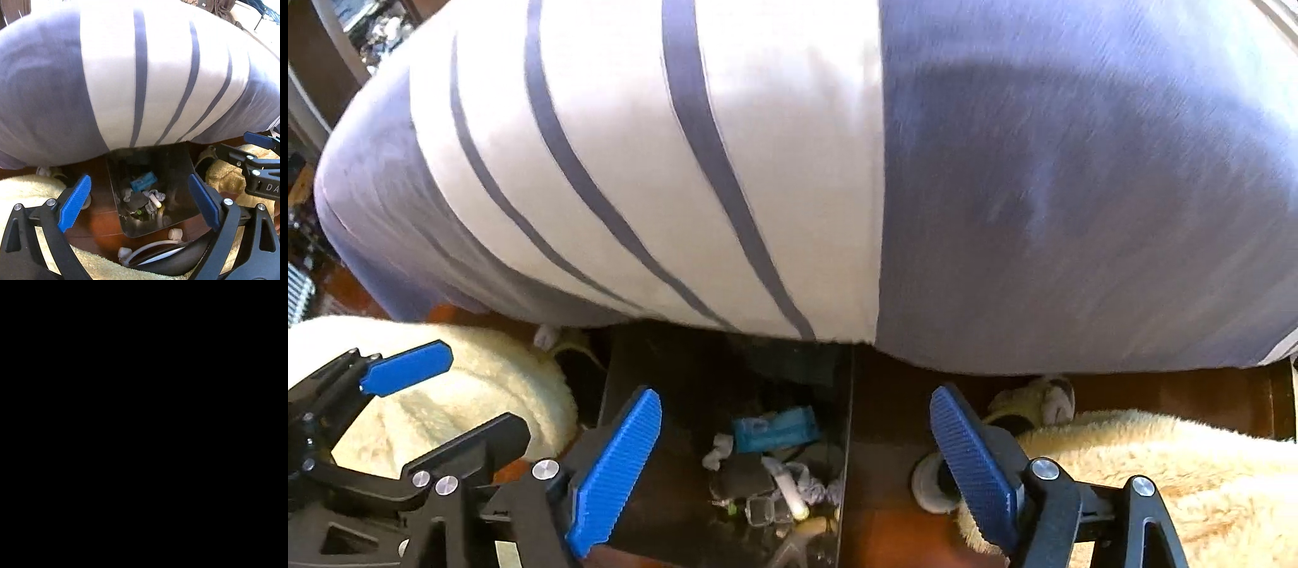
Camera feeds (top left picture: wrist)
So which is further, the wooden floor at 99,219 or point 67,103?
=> The wooden floor at 99,219
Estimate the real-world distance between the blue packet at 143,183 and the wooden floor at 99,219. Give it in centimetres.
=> Approx. 21.4cm
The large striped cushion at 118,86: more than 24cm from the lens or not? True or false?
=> False
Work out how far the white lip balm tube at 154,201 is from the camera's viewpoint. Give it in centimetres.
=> Approx. 43.1cm
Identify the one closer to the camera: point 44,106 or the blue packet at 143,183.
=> Point 44,106
